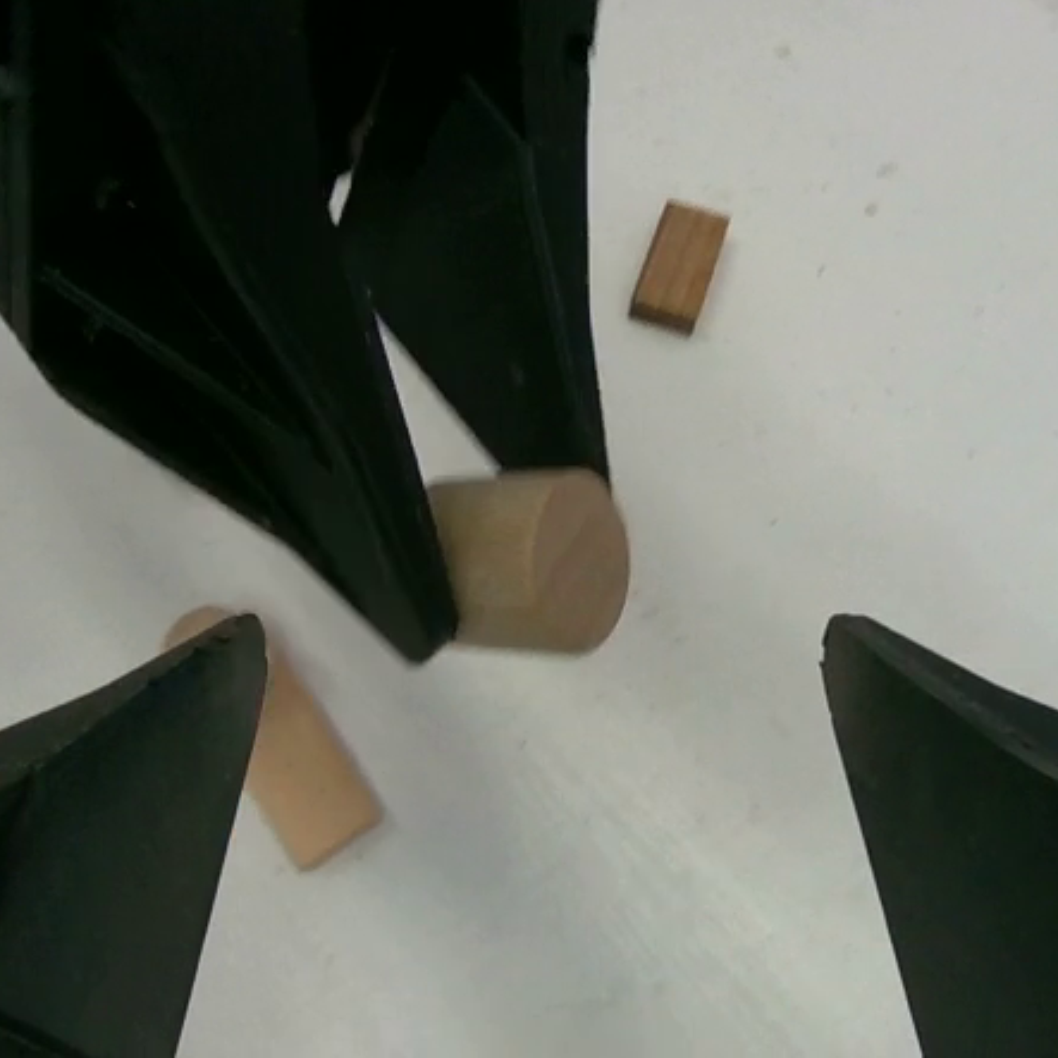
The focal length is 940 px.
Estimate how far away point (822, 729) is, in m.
0.339
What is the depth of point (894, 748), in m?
0.118
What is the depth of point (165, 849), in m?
0.110
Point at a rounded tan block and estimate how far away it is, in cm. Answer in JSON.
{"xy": [533, 543], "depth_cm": 14.3}
